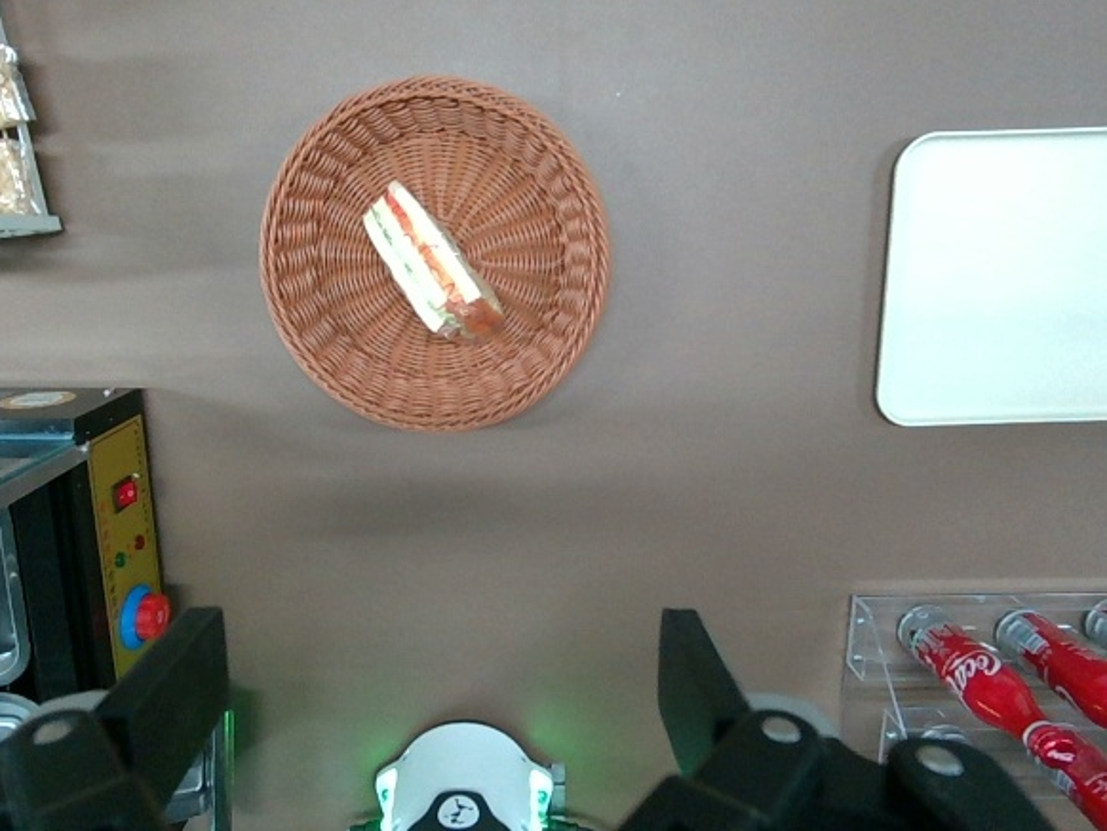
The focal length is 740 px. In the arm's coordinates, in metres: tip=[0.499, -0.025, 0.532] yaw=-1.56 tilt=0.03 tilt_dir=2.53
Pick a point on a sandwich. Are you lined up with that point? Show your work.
Sandwich: at (432, 261)
Where the gripper would land: (495, 335)
Offset right in the image ≈ -0.046 m
Offset up in the image ≈ 0.069 m
Image right, in the arm's axes = (cos(yaw), sin(yaw)) = (cos(-1.56), sin(-1.56)) = (0.011, -1.000)
Image up, in the arm's axes = (-sin(yaw), cos(yaw)) = (1.000, 0.011)
Move = offset right × image right + offset up × image up = -0.046 × (0.011, -1.000) + 0.069 × (1.000, 0.011) = (0.068, 0.047) m
Target = tip + move = (0.499, -0.025) + (0.068, 0.047) = (0.567, 0.022) m
Distance to move = √(0.068² + 0.047²) = 0.083 m
Lined up (within 0.02 m)? 0.083 ≥ 0.02, so no
